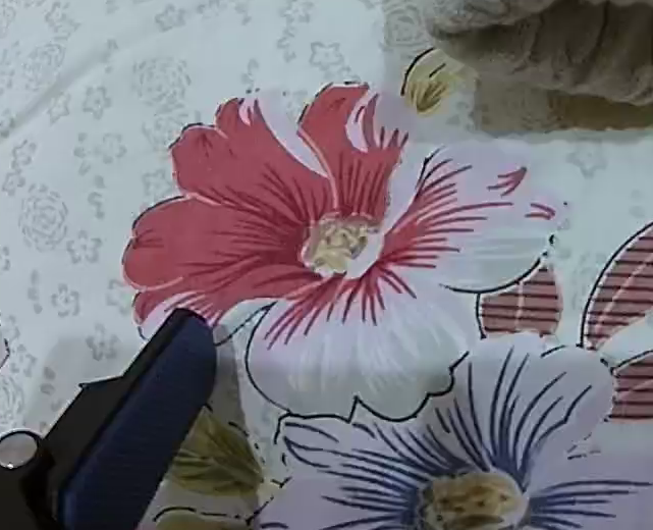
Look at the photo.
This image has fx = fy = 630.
point x=179, y=252 z distance from camera	13.3 centimetres
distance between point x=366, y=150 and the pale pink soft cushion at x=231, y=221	Not in this picture
larger camera distance point x=461, y=273 or the floral bedspread at x=95, y=7	The floral bedspread at x=95, y=7
